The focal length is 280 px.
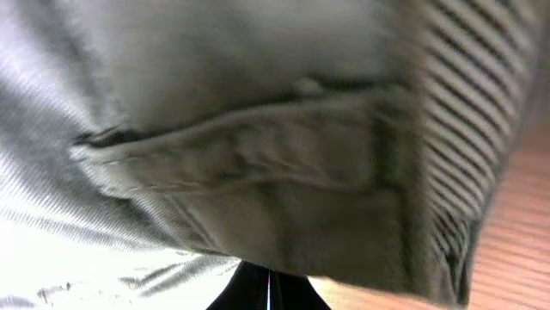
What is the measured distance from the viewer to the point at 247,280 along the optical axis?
2.49 inches

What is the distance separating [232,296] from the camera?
57mm

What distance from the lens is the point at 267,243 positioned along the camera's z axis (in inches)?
3.48

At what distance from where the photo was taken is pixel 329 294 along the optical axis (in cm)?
10.8

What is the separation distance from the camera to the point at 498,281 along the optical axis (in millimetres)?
91
